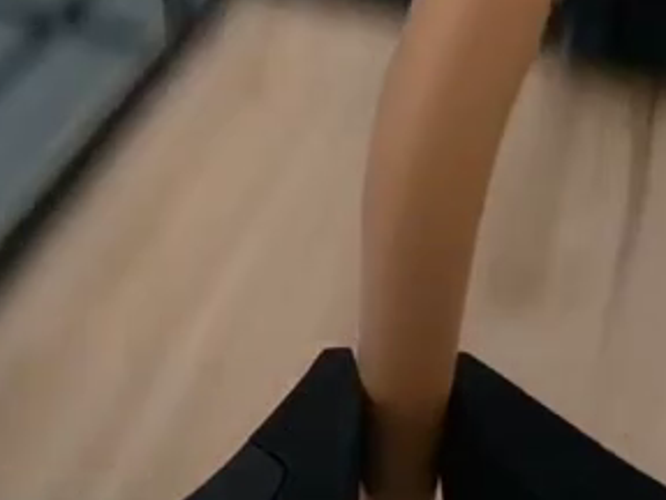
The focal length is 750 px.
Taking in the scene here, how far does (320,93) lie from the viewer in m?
0.638

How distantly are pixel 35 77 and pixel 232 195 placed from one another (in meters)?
1.644

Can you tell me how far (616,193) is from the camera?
0.564 metres

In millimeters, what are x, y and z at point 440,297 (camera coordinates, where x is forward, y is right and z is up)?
(85, 12, -5)

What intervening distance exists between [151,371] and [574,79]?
427 millimetres

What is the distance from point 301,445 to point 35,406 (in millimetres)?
438

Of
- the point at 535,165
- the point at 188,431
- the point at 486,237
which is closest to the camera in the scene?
the point at 188,431

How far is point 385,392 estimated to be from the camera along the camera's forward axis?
8.9 cm

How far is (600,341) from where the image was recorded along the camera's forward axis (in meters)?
0.486

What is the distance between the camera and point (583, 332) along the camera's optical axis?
490 mm

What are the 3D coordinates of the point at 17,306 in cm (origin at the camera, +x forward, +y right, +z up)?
(51.0, -21.5, -3.9)

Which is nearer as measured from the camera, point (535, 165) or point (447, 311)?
point (447, 311)

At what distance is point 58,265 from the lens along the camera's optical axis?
0.531 m

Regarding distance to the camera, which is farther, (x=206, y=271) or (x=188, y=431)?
(x=206, y=271)

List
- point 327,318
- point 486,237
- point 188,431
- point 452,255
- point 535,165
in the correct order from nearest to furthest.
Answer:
point 452,255
point 188,431
point 327,318
point 486,237
point 535,165

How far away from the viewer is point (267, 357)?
483mm

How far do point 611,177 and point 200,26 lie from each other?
0.375m

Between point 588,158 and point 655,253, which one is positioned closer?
point 655,253

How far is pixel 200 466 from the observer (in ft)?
1.438

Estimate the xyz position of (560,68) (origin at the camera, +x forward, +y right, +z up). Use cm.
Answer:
(65.4, 19.9, 15.9)

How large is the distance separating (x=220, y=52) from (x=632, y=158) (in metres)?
0.362

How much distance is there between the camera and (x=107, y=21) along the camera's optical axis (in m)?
2.136

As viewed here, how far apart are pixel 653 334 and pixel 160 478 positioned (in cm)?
32.5
